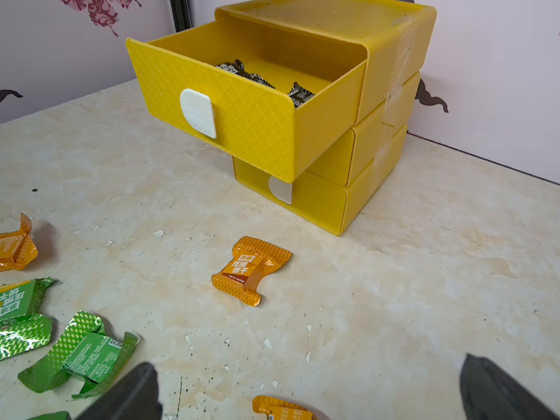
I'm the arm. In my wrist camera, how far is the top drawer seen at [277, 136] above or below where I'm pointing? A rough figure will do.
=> Estimate: 22mm up.
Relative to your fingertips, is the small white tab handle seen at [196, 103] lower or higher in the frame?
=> The small white tab handle seen at [196, 103] is higher in the frame.
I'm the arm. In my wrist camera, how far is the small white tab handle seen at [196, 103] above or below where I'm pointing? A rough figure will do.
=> Estimate: 38mm up.
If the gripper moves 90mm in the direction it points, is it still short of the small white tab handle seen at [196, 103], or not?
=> yes
